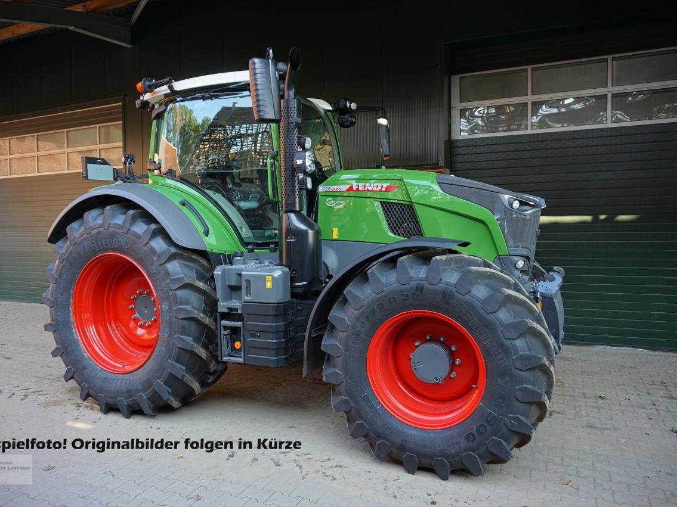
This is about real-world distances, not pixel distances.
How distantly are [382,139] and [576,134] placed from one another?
374cm

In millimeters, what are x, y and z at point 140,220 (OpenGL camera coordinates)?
(-1603, 271, -4280)

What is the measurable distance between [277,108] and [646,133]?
5597 mm

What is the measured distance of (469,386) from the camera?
337cm

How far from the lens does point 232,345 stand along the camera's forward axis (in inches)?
160

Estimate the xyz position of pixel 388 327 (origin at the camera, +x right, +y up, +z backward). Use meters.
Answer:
(0.32, -0.47, -3.39)

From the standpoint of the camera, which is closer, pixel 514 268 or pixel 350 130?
pixel 514 268

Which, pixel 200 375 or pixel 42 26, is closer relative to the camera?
pixel 200 375

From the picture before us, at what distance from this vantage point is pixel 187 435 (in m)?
3.98

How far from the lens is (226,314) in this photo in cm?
411

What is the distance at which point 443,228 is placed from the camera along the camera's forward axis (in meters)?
3.91

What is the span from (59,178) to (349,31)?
723cm

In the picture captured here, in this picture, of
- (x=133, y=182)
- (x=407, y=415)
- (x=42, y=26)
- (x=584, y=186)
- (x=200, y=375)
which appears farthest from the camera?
(x=42, y=26)

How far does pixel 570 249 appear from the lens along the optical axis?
7.41 metres

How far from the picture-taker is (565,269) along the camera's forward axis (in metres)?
7.47

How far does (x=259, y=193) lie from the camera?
4589 mm

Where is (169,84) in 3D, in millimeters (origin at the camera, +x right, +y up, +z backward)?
(-1478, 1472, -4614)

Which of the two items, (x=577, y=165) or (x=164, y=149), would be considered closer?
(x=164, y=149)

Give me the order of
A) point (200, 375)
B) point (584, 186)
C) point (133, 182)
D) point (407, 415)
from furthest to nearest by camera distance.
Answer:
point (584, 186), point (133, 182), point (200, 375), point (407, 415)

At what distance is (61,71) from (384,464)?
429 inches

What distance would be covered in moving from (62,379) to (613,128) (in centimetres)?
740

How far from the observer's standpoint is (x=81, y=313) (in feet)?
15.2

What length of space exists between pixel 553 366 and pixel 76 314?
3.84 metres
